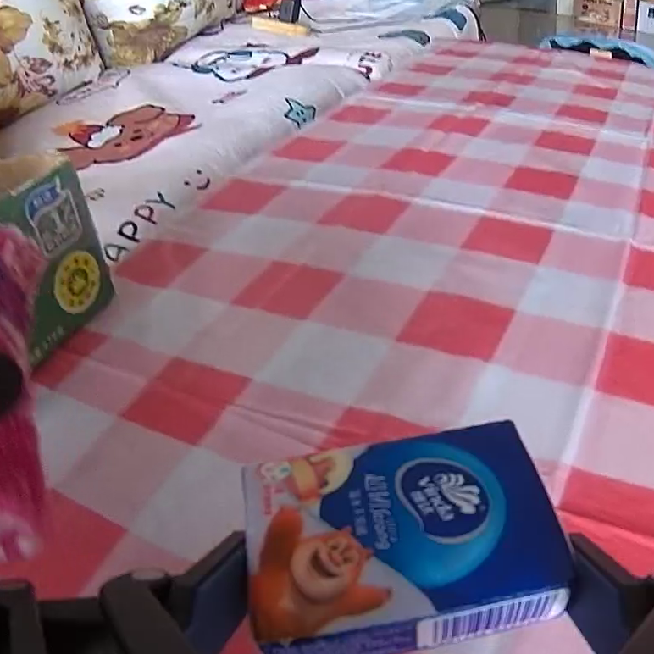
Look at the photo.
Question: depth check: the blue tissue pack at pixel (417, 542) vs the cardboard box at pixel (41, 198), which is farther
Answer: The cardboard box.

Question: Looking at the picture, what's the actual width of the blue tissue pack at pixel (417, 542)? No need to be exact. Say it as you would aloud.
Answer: Six centimetres.

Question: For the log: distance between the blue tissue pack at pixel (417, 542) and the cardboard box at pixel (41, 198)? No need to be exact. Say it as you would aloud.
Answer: Thirty-one centimetres.

